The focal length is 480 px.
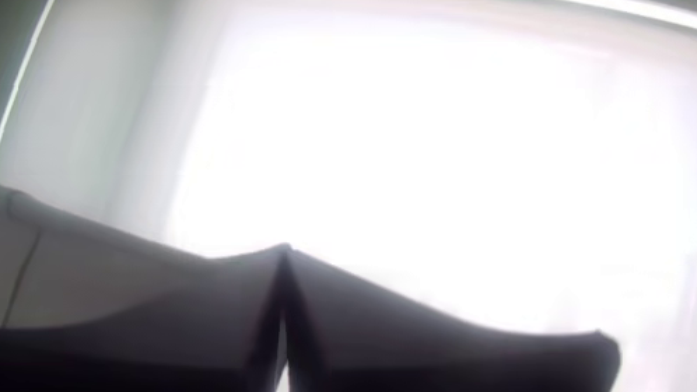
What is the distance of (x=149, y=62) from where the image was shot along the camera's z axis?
101.2 cm

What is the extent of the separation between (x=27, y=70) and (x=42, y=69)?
7.3 centimetres

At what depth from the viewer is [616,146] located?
0.781m

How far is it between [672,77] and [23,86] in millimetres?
1603

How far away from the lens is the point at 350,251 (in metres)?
0.855

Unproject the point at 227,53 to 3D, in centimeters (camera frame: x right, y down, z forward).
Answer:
(-25.5, -30.0, 96.6)

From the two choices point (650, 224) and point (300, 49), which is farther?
point (300, 49)

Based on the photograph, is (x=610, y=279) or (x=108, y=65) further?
(x=108, y=65)

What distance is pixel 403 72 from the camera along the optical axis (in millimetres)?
880

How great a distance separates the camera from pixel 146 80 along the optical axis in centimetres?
100.4

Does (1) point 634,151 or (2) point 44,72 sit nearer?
(1) point 634,151

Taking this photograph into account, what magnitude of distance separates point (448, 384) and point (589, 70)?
3.018 feet

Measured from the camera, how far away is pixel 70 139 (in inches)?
40.76

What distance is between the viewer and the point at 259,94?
936mm

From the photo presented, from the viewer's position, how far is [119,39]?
3.432 feet

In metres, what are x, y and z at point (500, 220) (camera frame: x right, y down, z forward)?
(0.265, 0.047, 0.812)

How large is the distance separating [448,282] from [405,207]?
152 mm

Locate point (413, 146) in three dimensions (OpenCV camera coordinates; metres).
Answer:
(0.118, -0.088, 0.859)

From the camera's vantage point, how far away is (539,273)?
0.785 meters

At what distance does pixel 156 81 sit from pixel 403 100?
554 mm

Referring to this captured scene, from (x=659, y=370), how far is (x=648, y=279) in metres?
0.176
